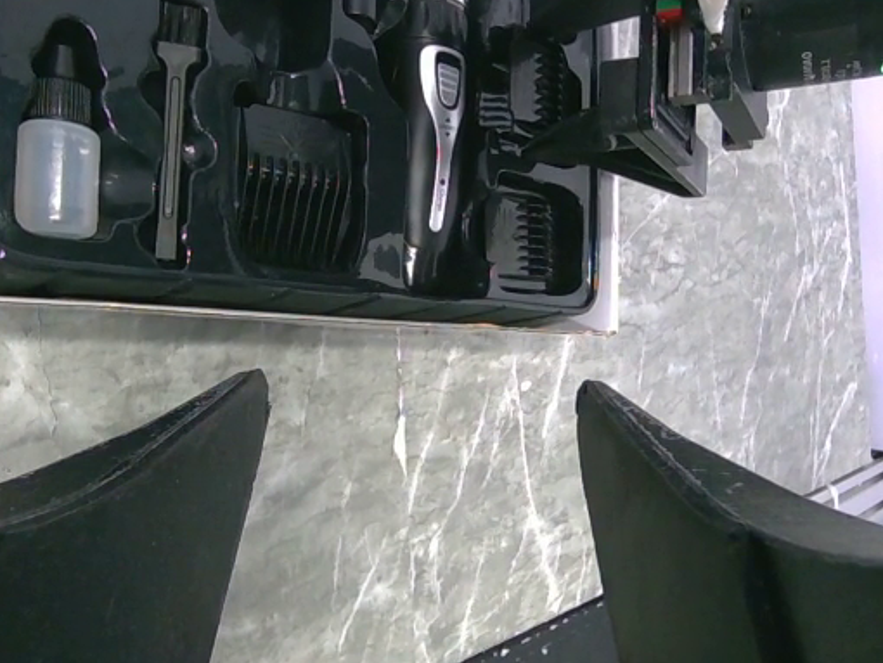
Find the displacement vector from the gripper fingertips to the hair clipper, in cm, with components along the camera axes, x forward, y left, z up.
Answer:
(12.7, 0.2, 11.9)
Describe the small bottle's position with the gripper's fingertips as the reference point: three values x, y, z in cm, camera axes x forward, y left, z up.
Answer:
(3.5, 10.1, 6.4)
